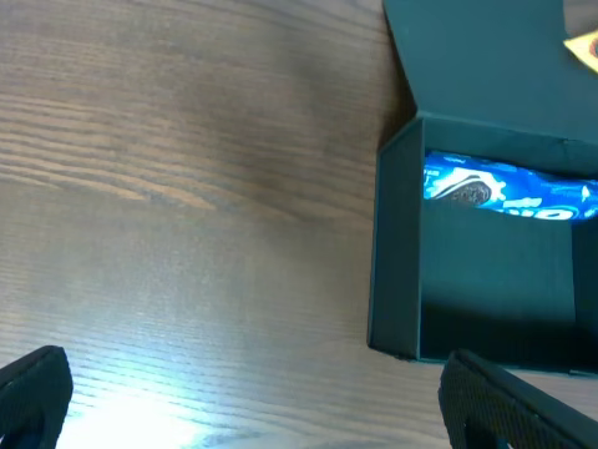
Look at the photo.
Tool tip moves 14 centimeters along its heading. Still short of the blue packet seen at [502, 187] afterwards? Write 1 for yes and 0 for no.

1

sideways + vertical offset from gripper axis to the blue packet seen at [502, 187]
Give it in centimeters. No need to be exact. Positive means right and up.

+21, -5

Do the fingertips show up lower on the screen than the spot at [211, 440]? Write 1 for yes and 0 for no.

0

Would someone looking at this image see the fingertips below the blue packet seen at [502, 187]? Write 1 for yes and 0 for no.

1

